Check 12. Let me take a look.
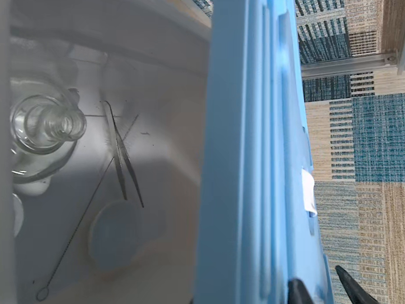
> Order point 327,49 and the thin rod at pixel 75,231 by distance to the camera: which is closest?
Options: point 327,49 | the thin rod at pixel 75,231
the thin rod at pixel 75,231
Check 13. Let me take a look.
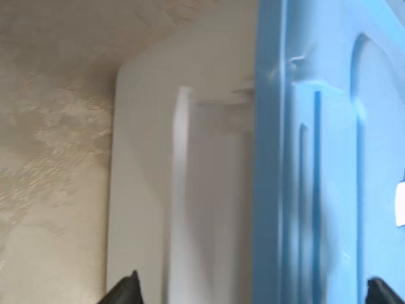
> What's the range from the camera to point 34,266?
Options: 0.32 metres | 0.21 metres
0.21 metres
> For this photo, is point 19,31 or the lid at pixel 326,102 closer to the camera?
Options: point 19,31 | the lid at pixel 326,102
the lid at pixel 326,102
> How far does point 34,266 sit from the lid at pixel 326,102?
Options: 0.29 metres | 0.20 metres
0.20 metres
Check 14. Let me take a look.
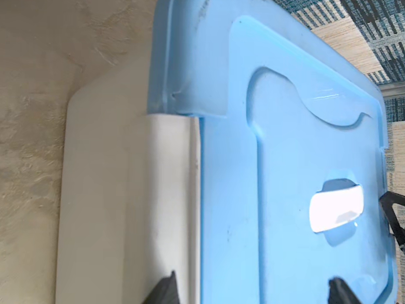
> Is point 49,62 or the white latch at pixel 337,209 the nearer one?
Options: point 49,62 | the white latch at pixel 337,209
the white latch at pixel 337,209
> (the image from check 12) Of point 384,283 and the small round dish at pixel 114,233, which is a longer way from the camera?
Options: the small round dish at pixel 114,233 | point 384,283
point 384,283
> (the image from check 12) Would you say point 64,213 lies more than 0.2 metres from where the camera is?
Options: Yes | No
Yes
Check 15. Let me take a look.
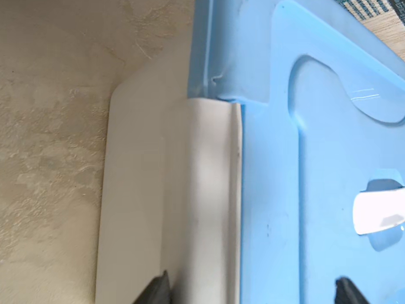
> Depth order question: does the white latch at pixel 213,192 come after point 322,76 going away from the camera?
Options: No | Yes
No
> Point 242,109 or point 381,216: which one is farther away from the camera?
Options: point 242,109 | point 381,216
point 381,216
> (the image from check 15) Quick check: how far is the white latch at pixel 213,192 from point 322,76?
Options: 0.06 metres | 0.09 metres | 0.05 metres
0.09 metres
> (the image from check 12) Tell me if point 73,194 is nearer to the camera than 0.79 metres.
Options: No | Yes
Yes
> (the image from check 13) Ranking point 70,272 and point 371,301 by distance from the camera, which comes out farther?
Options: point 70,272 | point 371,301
point 70,272
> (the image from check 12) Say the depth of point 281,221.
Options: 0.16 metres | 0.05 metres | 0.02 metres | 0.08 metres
0.08 metres
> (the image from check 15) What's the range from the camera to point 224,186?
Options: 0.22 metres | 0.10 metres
0.10 metres
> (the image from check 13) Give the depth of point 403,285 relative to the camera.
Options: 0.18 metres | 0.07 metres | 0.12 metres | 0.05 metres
0.18 metres
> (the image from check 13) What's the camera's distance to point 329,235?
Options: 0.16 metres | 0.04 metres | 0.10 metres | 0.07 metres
0.10 metres
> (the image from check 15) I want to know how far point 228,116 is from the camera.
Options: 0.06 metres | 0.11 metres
0.11 metres
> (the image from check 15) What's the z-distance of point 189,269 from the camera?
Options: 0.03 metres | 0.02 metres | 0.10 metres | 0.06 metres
0.10 metres
